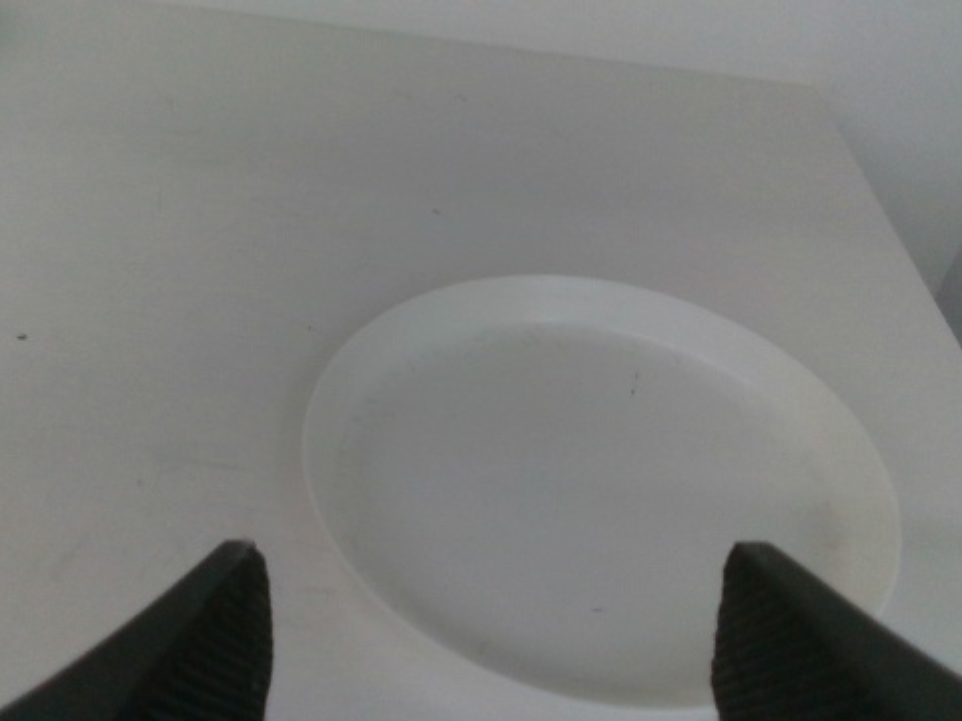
The lateral correction needed for the white bowl at (604,493) is to the right.
